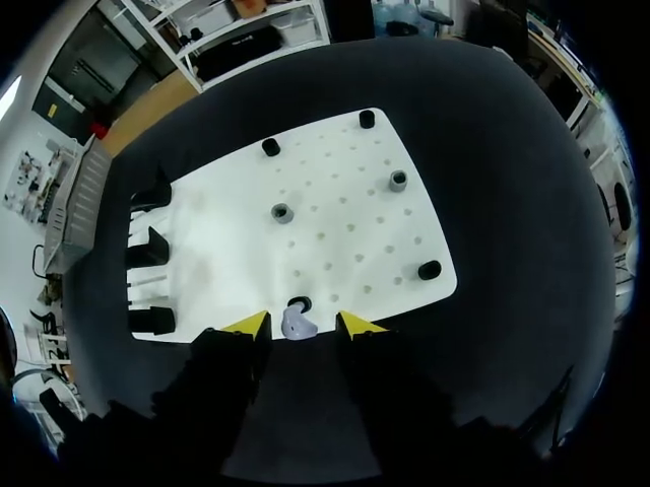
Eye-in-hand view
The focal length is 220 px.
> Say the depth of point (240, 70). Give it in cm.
Approximately 133.8cm.
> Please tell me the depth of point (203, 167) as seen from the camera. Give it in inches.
Approximately 7.1in.
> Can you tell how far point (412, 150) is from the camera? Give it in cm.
Approximately 14.6cm.
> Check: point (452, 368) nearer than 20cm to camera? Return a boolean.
True
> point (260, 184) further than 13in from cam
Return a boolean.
False
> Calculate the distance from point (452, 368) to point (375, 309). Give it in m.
Approximately 0.075m.
